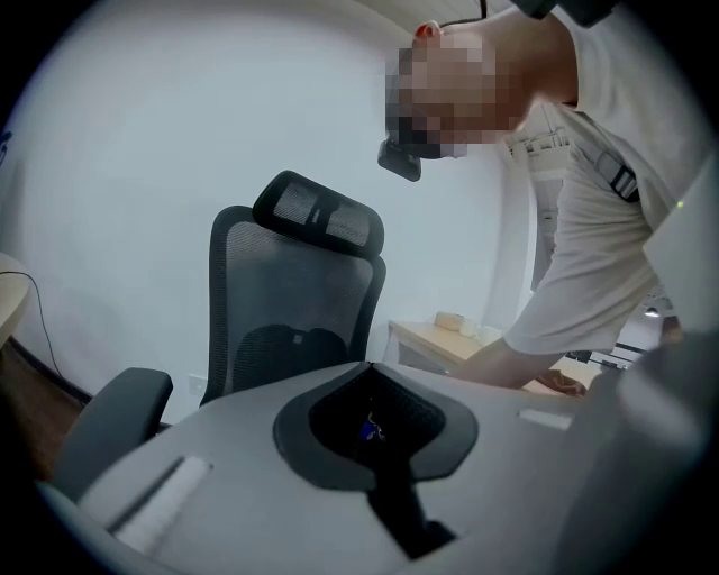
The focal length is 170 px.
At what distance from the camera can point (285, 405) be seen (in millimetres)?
57

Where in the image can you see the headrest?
(317, 215)

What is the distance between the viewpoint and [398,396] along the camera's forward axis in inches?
3.12

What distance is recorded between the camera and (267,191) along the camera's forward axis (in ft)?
0.976

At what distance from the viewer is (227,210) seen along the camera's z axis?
0.295 meters

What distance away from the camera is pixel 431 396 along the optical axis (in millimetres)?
65

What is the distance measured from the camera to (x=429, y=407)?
6.1cm

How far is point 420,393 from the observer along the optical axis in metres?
0.069
